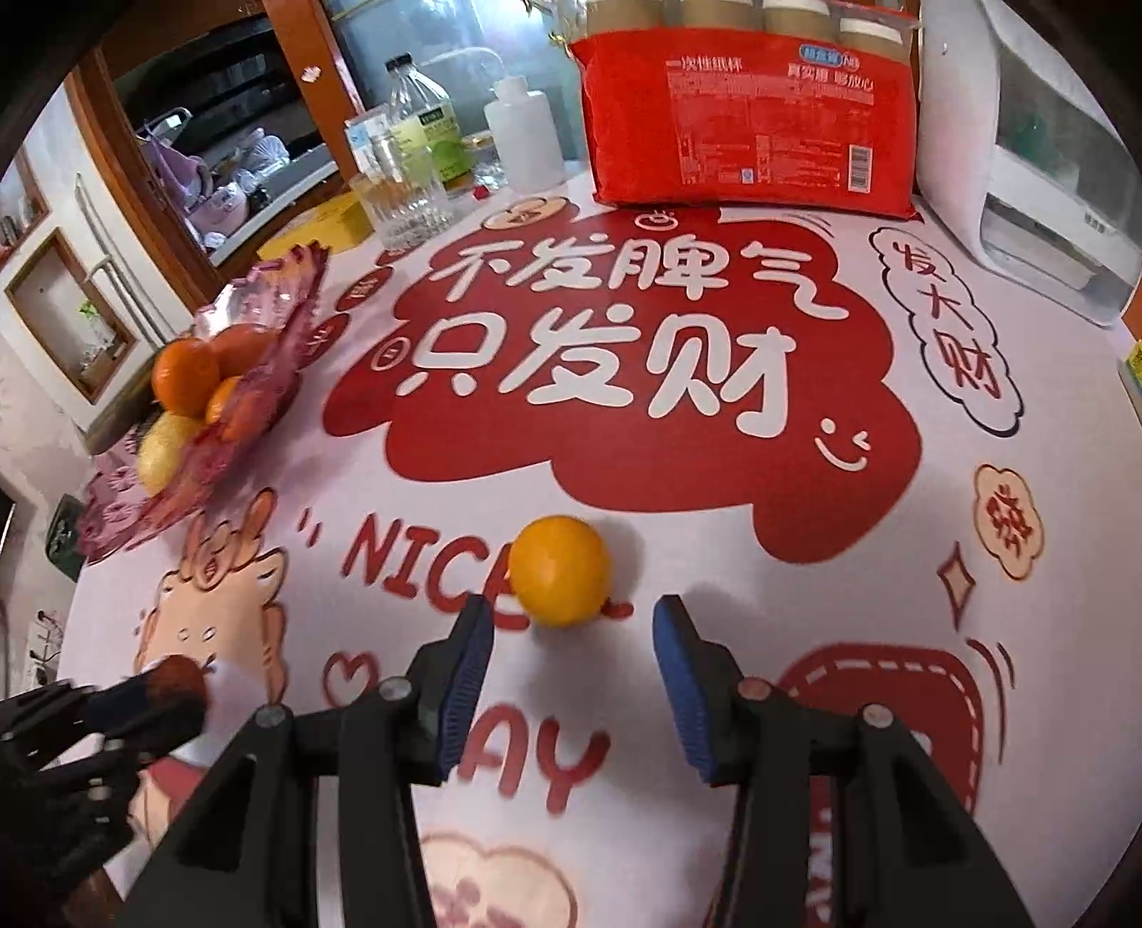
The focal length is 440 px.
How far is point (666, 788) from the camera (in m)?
0.108
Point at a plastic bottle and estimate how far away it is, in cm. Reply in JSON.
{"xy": [524, 143], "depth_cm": 31.8}
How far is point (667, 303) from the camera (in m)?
0.220
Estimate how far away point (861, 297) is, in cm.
20.0
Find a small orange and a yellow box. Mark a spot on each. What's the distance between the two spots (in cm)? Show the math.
Small orange: pixel (562, 570), depth ≈ 12.5 cm
Yellow box: pixel (320, 225), depth ≈ 37.0 cm
Difference in the image plane ≈ 43.5 cm
Depth difference = 37.0 - 12.5 = 24.5 cm
Straight-line distance = √(difference in the image plane² + depth difference²) = √(43.5² + 24.5²) = 49.9 cm
